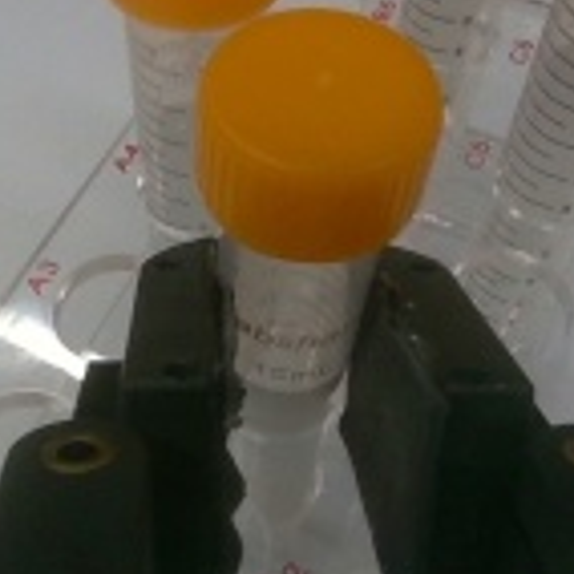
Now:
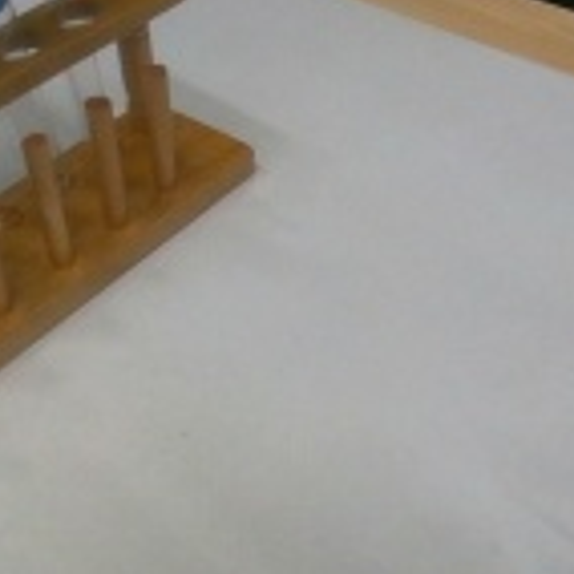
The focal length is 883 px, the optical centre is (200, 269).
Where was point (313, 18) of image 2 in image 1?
out of view
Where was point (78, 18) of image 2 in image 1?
out of view
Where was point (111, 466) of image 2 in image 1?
out of view
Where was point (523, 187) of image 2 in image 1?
out of view
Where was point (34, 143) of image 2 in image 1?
out of view
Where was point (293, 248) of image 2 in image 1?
out of view
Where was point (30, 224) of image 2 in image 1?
out of view
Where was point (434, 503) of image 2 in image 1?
out of view
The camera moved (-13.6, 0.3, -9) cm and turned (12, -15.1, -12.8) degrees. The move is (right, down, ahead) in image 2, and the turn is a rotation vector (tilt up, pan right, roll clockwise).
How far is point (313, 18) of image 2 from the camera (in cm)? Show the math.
Same point in image 1: out of view, so can't triangulate
Estimated depth ≈ 50.2 cm
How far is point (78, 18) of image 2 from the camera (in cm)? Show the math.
Same point in image 1: out of view, so can't triangulate
Estimated depth ≈ 35.7 cm
